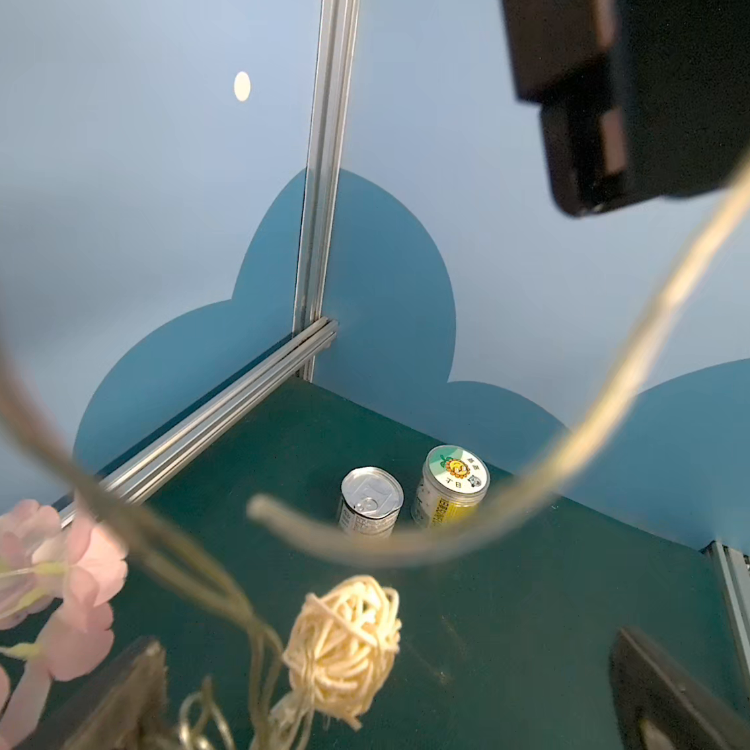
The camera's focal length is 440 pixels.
Compute the lateral displacement of the silver can at pixel (x=369, y=502) from the center of the fingertips. A rough figure will do.
Left 2cm.
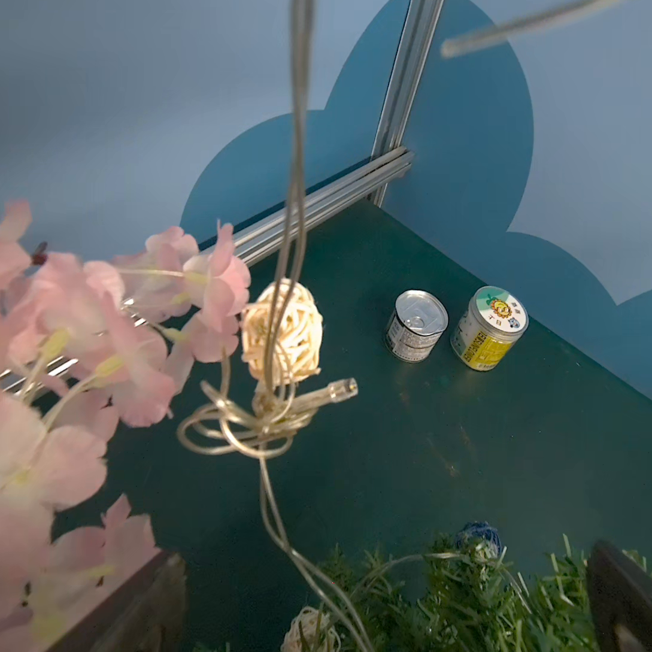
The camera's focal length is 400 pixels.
Compute the lateral displacement of the silver tin at pixel (x=417, y=327) from the center of the fingertips. A rough figure will do.
Right 4cm.
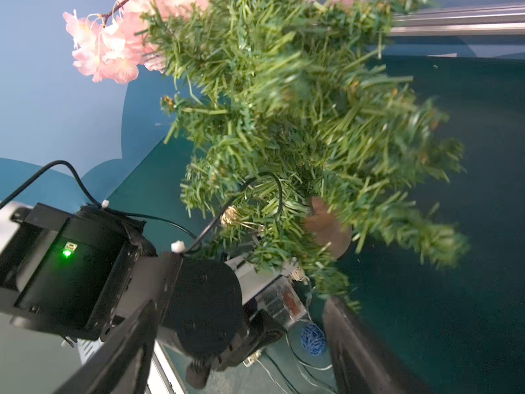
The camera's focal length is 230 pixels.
Compute the lateral displacement of the blue ball at pixel (x=314, y=338) from the center of the fingertips. A rough figure will do.
Right 10cm.
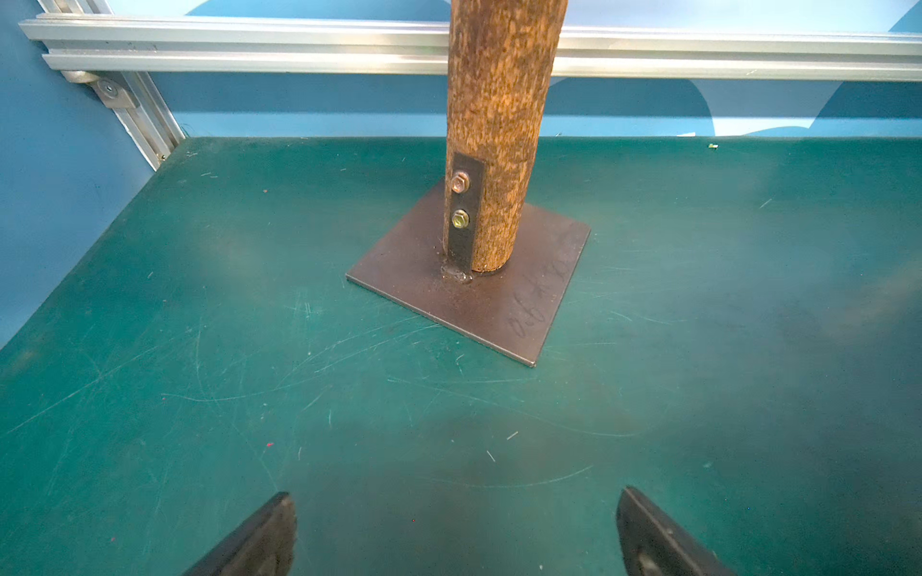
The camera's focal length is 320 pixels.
Compute the lateral displacement of the metal base plate at pixel (x=469, y=294) from the center of the fingertips. A rough figure will do.
Right 1cm.
